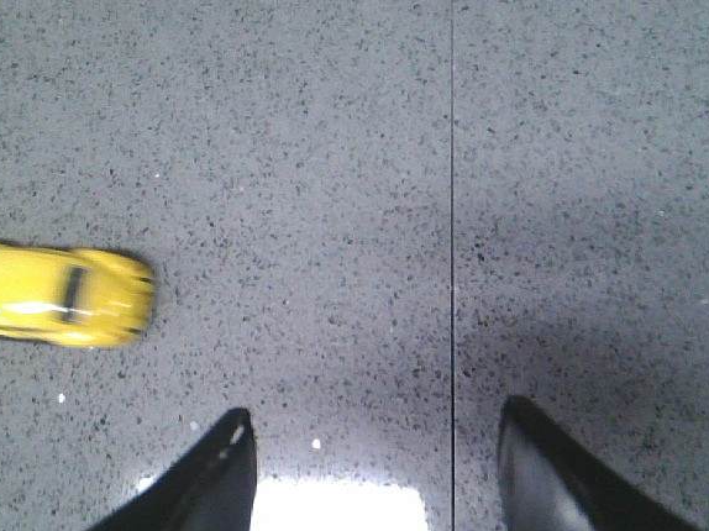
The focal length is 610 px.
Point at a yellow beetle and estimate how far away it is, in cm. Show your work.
Location: (77, 296)
Edges: (61, 343), (69, 251)
Apparent size = sqrt((69 - 61)^2 + (343 - 251)^2) = 92 px
Actual size: about 4.4 cm
Depth = focal length * actual size / apparent size = 610 * 4.4 / 92 = 29.2 cm
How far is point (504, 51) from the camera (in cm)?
30.4
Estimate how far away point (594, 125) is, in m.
0.293
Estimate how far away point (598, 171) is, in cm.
28.9
